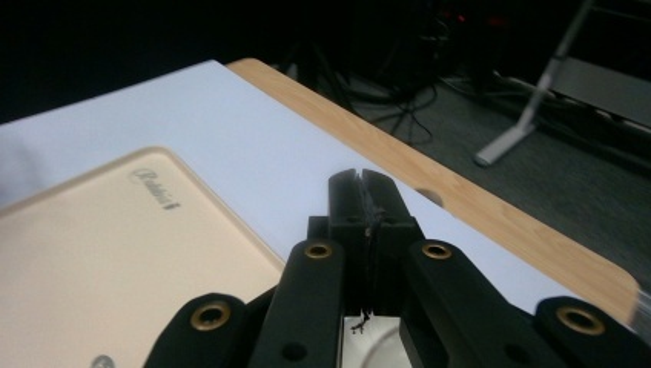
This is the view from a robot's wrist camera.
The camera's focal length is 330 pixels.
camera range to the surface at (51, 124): 0.543 m
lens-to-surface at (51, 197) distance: 0.428 m
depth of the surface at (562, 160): 1.498 m
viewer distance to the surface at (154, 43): 1.063 m
